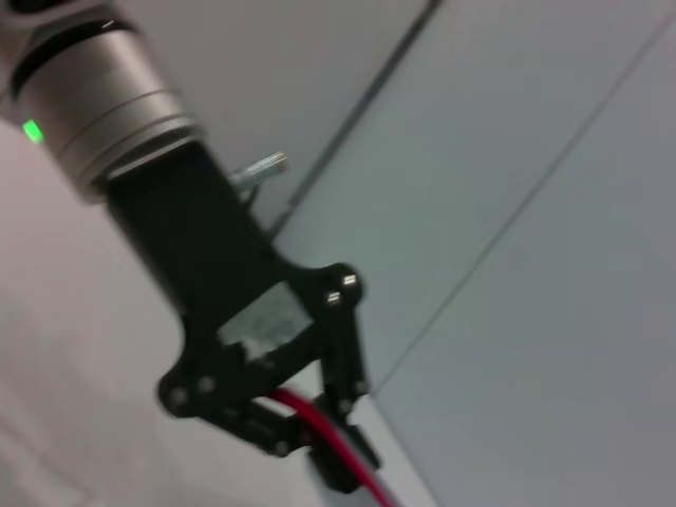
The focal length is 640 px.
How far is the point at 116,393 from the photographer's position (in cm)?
32.4

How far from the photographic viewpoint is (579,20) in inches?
20.03

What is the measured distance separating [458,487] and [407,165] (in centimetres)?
29.8

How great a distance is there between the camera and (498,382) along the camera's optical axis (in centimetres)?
50.9

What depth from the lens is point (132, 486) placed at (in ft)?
0.933

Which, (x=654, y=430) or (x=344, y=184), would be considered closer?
(x=654, y=430)

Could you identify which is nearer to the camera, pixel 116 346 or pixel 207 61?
pixel 116 346

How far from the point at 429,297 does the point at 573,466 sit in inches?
7.38

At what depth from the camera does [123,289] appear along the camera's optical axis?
40.5cm

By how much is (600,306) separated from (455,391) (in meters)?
0.142

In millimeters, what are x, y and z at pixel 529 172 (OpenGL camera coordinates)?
(150, 67, -523)

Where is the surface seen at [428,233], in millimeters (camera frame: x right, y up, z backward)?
(77, 20, -594)

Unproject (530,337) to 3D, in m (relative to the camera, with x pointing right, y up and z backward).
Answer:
(0.143, -0.064, -0.495)

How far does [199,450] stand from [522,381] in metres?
0.265

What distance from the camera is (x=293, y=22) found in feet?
2.040

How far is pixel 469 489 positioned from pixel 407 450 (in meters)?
0.068

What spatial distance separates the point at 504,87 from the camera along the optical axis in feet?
1.849

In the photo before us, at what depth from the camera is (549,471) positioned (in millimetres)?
461

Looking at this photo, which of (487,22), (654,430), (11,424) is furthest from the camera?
(487,22)

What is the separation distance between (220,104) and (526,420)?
41.5cm

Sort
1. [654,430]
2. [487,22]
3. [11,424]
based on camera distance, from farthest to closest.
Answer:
[487,22] > [654,430] > [11,424]

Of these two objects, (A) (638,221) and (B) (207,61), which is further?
(B) (207,61)

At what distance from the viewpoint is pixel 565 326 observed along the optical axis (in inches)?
18.60
